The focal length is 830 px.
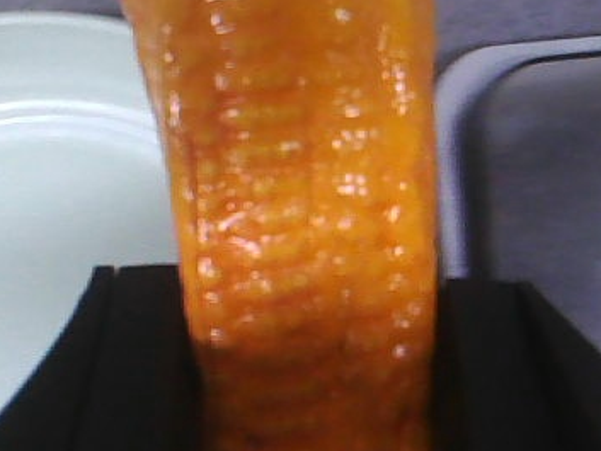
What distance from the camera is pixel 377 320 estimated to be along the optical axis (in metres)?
0.105

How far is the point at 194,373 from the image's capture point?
0.104 meters

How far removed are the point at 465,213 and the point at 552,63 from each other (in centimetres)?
4.6

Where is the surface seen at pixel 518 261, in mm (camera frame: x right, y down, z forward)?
(56, 9, 214)

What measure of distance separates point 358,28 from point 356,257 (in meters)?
0.028

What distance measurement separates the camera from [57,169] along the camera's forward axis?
22.4 cm

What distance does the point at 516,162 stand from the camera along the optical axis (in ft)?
0.707

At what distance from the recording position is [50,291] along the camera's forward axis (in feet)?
0.736

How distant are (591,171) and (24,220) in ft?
0.490

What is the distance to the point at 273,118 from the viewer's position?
0.100m

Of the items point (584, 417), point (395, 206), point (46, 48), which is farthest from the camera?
point (46, 48)

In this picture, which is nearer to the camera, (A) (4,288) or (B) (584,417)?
(B) (584,417)

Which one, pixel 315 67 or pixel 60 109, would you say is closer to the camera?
pixel 315 67

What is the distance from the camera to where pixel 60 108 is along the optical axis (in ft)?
0.724

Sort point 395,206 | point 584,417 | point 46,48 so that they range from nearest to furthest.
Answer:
1. point 584,417
2. point 395,206
3. point 46,48

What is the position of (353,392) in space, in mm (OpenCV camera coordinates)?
(7, 21, 106)

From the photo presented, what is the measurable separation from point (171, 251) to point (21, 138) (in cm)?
4.9

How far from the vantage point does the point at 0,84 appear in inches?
8.54

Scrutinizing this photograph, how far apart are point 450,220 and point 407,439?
0.122 meters

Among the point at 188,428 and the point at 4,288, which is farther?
the point at 4,288

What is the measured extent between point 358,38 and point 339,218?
0.073ft

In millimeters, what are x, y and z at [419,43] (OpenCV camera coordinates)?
(15, -23, 105)

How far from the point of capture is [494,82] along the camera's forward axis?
0.715 ft
